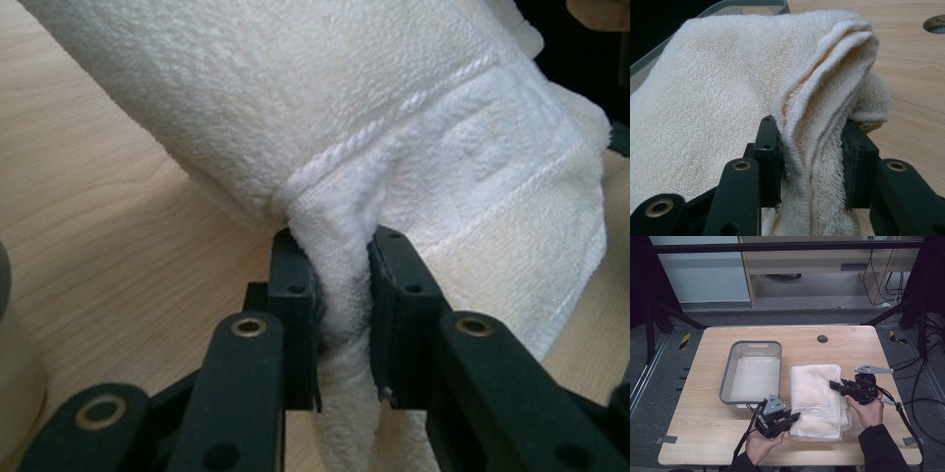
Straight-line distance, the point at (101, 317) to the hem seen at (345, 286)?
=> 137 millimeters
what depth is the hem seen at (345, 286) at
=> Looks like 93 millimeters.
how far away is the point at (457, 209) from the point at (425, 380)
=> They're about 62 millimeters apart.
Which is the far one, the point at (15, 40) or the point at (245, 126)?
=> The point at (15, 40) is deeper.
